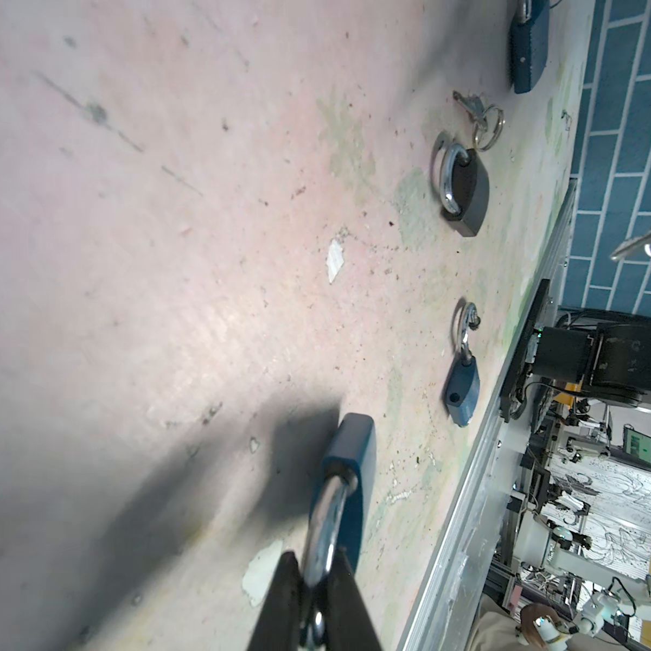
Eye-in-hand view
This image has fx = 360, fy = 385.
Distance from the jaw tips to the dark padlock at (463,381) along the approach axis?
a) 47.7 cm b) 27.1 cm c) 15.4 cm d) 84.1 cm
c
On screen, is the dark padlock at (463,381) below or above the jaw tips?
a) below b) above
b
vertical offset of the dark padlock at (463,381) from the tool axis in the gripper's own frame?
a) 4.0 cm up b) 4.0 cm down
b
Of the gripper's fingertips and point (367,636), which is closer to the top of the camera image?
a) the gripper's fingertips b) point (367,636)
a
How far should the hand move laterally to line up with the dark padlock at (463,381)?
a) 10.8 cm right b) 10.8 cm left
a
